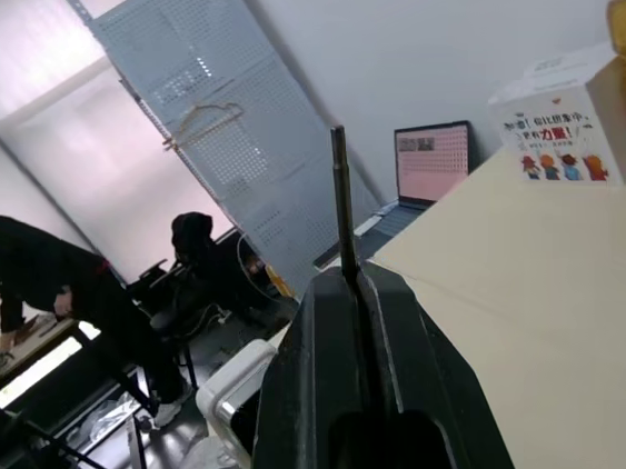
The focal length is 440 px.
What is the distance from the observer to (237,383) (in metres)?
0.204

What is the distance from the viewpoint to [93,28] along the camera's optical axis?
4.221 feet

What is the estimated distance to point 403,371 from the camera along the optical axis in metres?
0.064

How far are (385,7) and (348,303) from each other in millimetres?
964

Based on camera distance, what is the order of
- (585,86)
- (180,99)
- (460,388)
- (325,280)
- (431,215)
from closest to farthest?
(460,388)
(325,280)
(585,86)
(431,215)
(180,99)

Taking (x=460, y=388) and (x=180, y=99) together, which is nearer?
(x=460, y=388)

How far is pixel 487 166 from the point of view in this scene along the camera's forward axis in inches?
30.76

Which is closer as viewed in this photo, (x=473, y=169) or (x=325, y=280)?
(x=325, y=280)

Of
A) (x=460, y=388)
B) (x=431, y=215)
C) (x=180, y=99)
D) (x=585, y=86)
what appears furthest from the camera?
(x=180, y=99)

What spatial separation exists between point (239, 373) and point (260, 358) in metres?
0.013

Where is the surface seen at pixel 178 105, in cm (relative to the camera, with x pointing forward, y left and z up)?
(138.8, 43.0, 41.6)

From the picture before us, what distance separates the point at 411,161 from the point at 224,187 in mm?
673

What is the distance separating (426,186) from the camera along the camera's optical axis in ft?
3.466

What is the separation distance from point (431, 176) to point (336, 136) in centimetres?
98.0

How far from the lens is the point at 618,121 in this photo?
0.500 metres

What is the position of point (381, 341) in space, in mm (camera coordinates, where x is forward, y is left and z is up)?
(69, -11, -17)

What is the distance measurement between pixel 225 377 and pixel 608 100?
52.5 cm

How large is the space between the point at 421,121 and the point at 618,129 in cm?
56.3

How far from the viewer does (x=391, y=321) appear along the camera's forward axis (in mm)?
72

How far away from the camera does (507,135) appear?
2.050ft

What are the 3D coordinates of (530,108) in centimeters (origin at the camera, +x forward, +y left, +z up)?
(56.4, -28.3, 16.3)

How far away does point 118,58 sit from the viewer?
1.310 m

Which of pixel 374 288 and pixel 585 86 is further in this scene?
pixel 585 86
